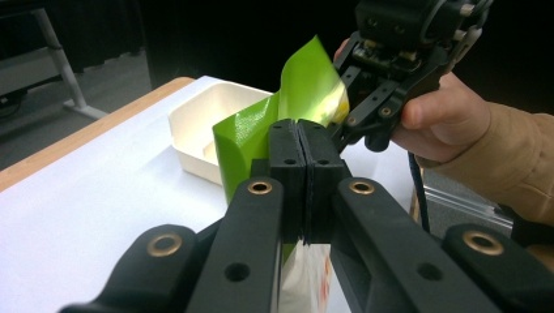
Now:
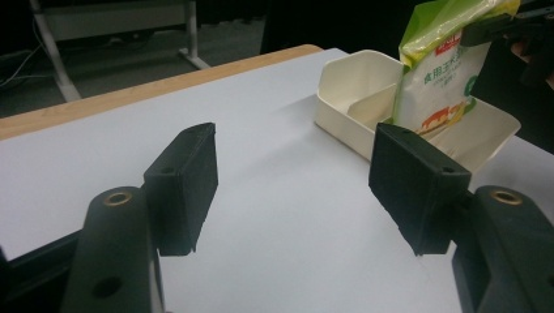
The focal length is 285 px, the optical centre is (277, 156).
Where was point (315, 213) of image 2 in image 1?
hidden
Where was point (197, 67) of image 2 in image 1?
[91, 116]
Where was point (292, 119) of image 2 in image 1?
[159, 173]
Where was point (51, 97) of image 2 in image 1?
out of view
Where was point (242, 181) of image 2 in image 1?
[104, 268]
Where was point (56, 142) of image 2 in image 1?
out of view
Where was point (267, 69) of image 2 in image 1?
[130, 122]
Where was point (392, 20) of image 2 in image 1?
[262, 29]
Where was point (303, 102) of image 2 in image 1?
[172, 148]
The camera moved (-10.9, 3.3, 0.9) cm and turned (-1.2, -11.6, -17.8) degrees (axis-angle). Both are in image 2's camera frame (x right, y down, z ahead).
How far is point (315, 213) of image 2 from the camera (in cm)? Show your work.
In image 1: hidden, so can't triangulate
Depth ~ 31.7 cm
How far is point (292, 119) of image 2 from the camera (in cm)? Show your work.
In image 1: (159, 173)
Lens distortion: small
With the camera's turn undone = (159, 173) rotated by (1.2, 11.6, 17.8) degrees = (223, 140)
Disparity in x = 223 - 292 = -69 px
Pixels from centre = 223 - 277 = -54 px
Depth = (focal length * move right - pixels from centre * move ahead) / disparity = (285 * (-10.9) - (-54) * 0.9) / (-69) = (-3106.5 - (-48.6)) / (-69) = -3057.9 / (-69) = 44.3 cm
